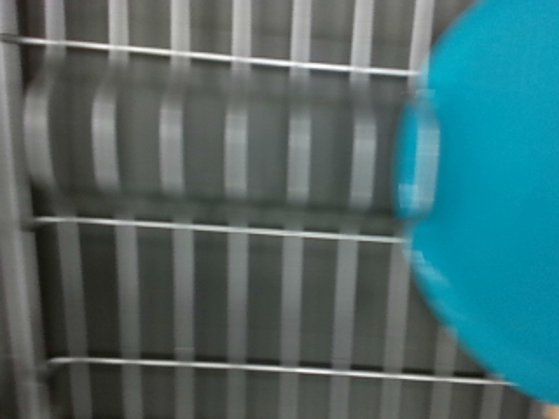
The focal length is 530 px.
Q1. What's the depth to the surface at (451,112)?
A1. About 10.6 inches

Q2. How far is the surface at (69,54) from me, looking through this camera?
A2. About 11.3 inches

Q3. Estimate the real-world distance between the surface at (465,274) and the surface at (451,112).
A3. About 3.4 inches

